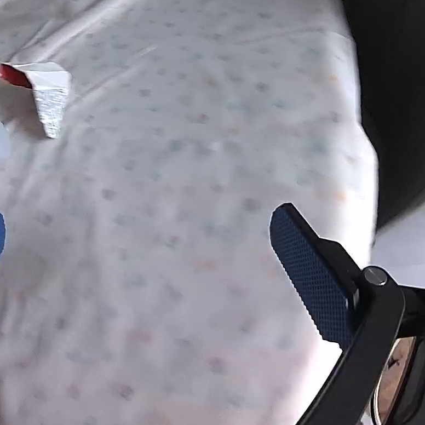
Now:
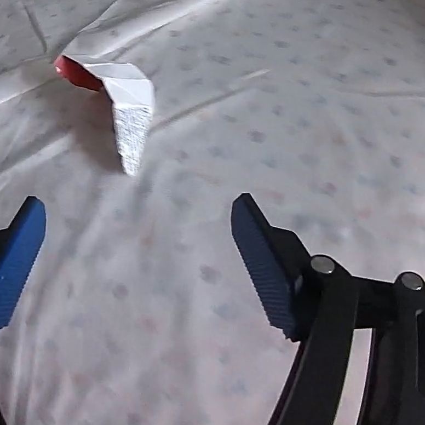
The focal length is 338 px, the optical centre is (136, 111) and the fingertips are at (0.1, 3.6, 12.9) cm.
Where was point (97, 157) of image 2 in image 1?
[33, 132]
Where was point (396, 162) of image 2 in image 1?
[263, 88]
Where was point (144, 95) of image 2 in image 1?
[61, 81]
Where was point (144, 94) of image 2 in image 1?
[61, 80]
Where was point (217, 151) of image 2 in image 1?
[114, 109]
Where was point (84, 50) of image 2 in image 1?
[22, 61]
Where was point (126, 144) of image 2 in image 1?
[46, 115]
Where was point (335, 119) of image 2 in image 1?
[208, 67]
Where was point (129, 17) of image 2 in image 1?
[55, 30]
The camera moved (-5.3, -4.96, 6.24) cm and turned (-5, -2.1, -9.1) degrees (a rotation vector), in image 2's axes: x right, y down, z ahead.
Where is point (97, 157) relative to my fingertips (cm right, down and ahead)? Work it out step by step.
Same point in image 1: (33, 132)
Lens distortion: small
Corrected for the turn = (33, 132) rotated by (5, 2.1, 9.1) degrees = (47, 87)
Disparity in y = 87 − 157 = -70 px
Pixels from centre = 87 − 111 = -24 px
Depth = (focal length × move down − pixels from centre × move ahead) ÷ disparity = (338 × (-4.96) − (-24) × 6.24) ÷ (-70) = (-1676.48 − (-149.76)) ÷ (-70) = -1526.72 ÷ (-70) = 21.8 cm
Right of the camera = (x − centre x) × depth ÷ focal length = (97 − 136) × 21.8 ÷ 338 = -2.5 cm
Down from the camera = (y − centre y) × depth ÷ focal length = (157 − 111) × 21.8 ÷ 338 = 3.0 cm
From the fingertips = (right, down, depth) − fingertips = (-2.5, 3.0, 21.8) − (0.1, 3.6, 12.9) = (-2.6, -0.6, 8.9) cm
If I closed now, would that point be between the fingertips? no
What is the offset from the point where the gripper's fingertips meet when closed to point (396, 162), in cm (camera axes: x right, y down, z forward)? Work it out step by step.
Same point in image 1: (263, 88)
Lens distortion: too large to triangulate
Depth by eye ≈ 15.1 cm
Right of the camera ≈ 15.1 cm
Down from the camera ≈ 3.0 cm
From the fingertips = (right, down, depth) − fingertips = (15.1, 3.0, 15.1) − (0.1, 3.6, 12.9) = (15.0, -0.6, 2.2) cm
If I closed now, would that point be between the fingertips? no
